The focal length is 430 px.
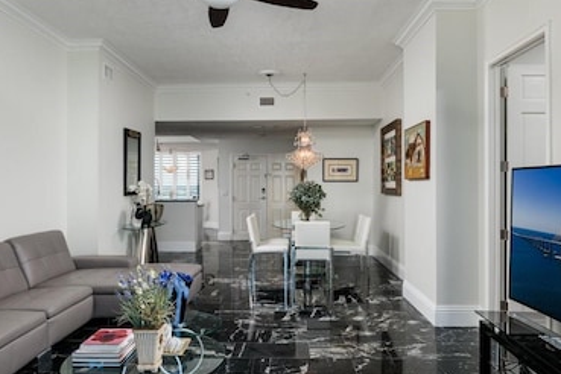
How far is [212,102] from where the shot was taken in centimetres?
684

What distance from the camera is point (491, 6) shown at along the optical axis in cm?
355

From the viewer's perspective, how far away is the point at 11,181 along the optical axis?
3.83 meters

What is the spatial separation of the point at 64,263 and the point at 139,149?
2.35m

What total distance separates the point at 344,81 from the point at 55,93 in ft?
13.4

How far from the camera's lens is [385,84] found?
6.49 meters

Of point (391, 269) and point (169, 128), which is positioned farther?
point (169, 128)

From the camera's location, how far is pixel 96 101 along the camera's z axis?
4788 mm

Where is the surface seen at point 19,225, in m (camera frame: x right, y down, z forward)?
(-2.43, 0.36, 3.93)

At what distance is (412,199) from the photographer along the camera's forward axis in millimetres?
4534

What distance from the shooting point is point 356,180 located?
800 cm

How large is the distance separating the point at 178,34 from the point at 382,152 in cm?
363

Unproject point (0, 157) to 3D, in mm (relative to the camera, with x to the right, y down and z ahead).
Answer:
(-2433, -256, 3689)

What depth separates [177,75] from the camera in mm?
6283

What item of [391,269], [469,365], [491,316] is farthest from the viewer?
[391,269]

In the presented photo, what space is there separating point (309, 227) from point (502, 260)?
1.95 meters

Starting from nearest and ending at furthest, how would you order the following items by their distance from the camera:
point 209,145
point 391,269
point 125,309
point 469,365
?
point 125,309
point 469,365
point 391,269
point 209,145

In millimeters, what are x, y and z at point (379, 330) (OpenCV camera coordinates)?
(854, 1247, 3710)

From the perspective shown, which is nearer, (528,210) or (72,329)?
(528,210)

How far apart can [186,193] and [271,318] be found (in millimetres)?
9084

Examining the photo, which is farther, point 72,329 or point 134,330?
point 72,329

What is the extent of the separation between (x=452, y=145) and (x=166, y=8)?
9.35 feet

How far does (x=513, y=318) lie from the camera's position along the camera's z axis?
2417 millimetres
